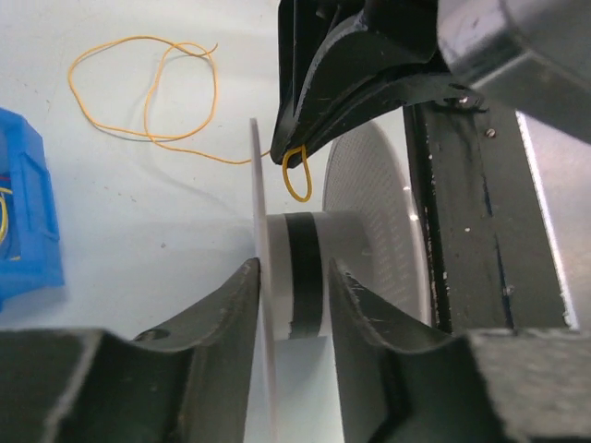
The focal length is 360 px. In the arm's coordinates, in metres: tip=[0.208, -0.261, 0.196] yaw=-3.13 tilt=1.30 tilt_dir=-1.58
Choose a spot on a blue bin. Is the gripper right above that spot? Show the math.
Blue bin: pixel (30, 249)
Spot straight below the gripper: (288, 293)
Gap right in the image ≈ -0.192 m
Gap up in the image ≈ 0.048 m
Image right, in the arm's axes = (cos(yaw), sin(yaw)) = (cos(-3.13), sin(-3.13)) = (-1.000, -0.012)
Image up, in the arm's axes = (-sin(yaw), cos(yaw)) = (0.012, -1.000)
Move = gap right * image right + gap up * image up = -0.192 * (-1.000, -0.012) + 0.048 * (0.012, -1.000) = (0.193, -0.046) m
Target = tip + move = (0.208, -0.261) + (0.193, -0.046) = (0.401, -0.307) m
Length of the move = sqrt(0.193^2 + (-0.046)^2) = 0.198 m
Lined up (within 0.02 m)? 0.198 >= 0.02, so no
